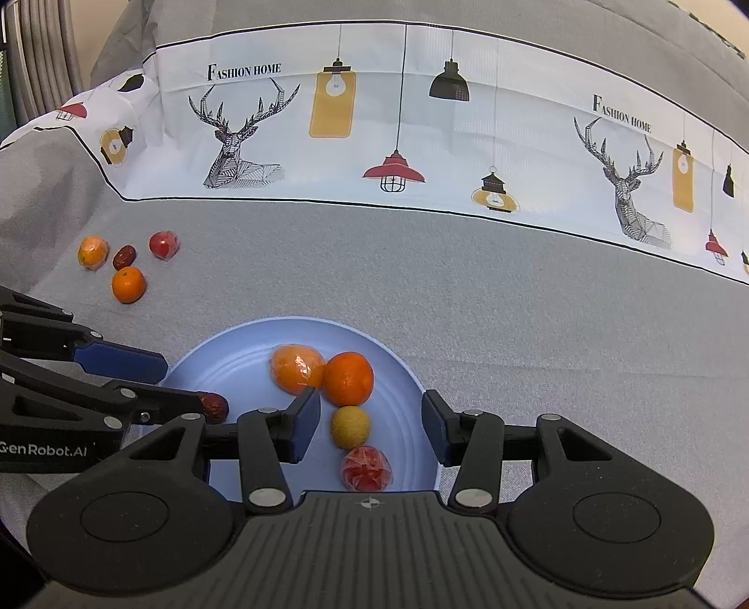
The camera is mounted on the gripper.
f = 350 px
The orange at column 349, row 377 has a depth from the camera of 22.8 centimeters.
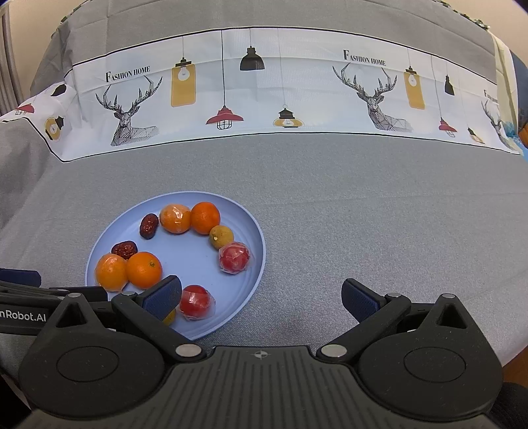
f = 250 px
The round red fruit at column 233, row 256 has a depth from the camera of 23.2 centimeters.
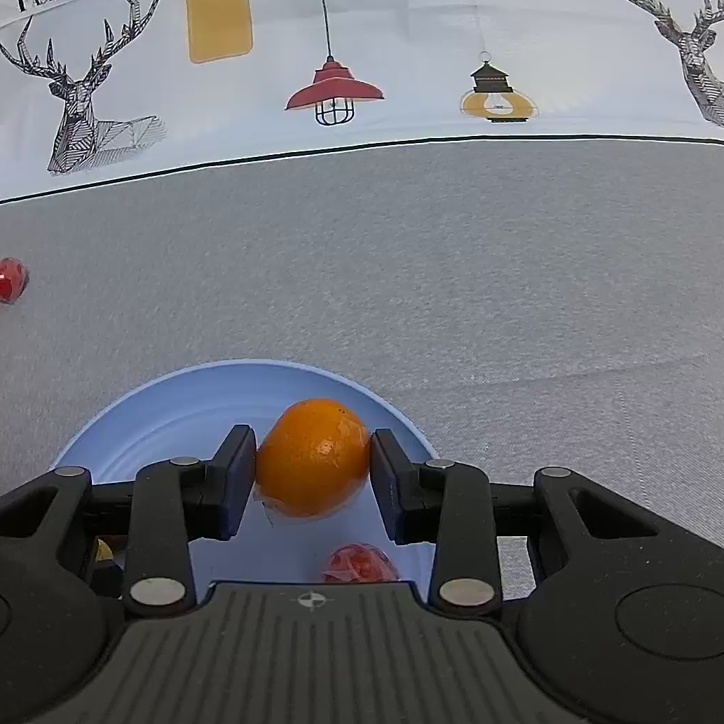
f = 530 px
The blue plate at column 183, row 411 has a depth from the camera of 25.3 centimeters.
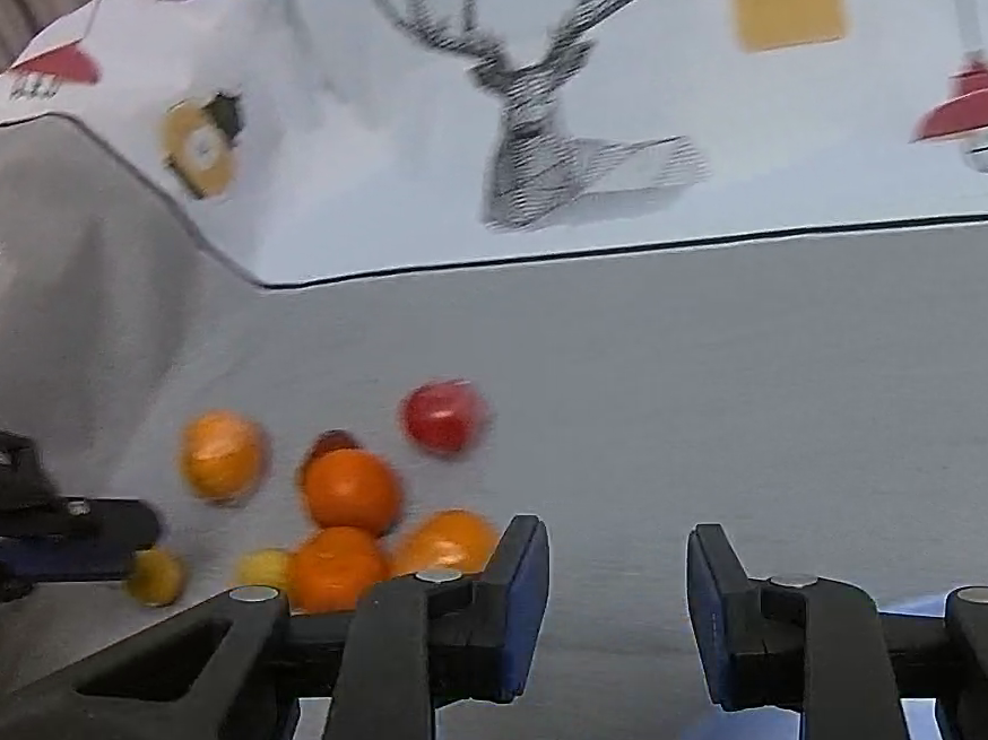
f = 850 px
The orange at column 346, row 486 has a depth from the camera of 30.3 centimeters.
